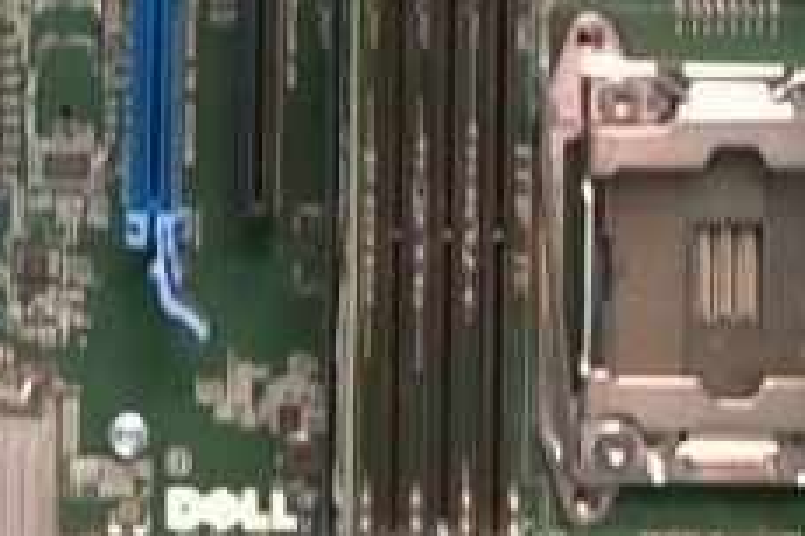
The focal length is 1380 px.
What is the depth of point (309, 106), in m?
0.28
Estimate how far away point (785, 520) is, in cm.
28.0
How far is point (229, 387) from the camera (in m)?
0.28
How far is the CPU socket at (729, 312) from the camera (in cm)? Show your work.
True size ≈ 8.4 cm
Edge pixels: (729, 64), (729, 485)
Size in the image = 485 − 64 = 421 px
Distance from the camera = focal length × true size / size in the image = 1380 × 8.4 / 421 = 27.5 cm
